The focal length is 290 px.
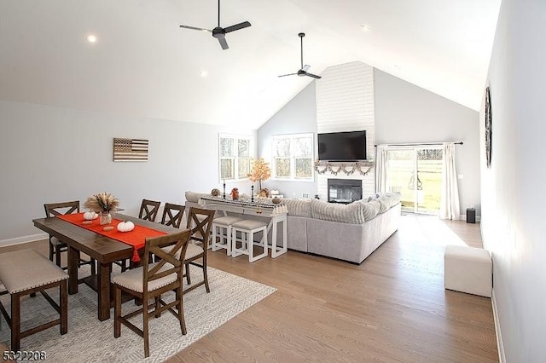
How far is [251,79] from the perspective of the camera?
327 inches

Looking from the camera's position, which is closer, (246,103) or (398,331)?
(398,331)

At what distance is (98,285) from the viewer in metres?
3.12

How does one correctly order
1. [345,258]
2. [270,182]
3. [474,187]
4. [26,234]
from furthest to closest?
[270,182], [474,187], [26,234], [345,258]

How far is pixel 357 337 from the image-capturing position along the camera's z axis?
2.71 m

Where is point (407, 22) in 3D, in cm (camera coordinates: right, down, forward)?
(153, -181, 335)

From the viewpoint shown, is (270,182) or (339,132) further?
(270,182)

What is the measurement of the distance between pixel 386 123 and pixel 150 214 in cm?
715

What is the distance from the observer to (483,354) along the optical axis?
2.44 meters

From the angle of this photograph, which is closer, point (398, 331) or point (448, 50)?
point (398, 331)

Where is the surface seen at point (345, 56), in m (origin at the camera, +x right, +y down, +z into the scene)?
(2.20, -3.77, 8.88)

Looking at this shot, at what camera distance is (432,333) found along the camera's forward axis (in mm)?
2752

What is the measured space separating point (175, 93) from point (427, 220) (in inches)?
287

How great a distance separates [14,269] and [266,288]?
8.47ft

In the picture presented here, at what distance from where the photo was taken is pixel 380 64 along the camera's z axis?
7441 millimetres

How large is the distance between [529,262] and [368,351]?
1.61 m

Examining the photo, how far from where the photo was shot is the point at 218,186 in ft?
31.7

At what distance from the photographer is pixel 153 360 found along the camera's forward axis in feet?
7.86

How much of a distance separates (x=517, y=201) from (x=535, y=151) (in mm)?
609

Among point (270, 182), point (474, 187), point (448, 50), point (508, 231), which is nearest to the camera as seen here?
point (508, 231)

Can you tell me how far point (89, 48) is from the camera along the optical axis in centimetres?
523

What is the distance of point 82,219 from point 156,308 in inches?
76.0

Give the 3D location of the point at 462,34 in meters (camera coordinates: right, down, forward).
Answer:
(1.96, -1.52, 3.05)
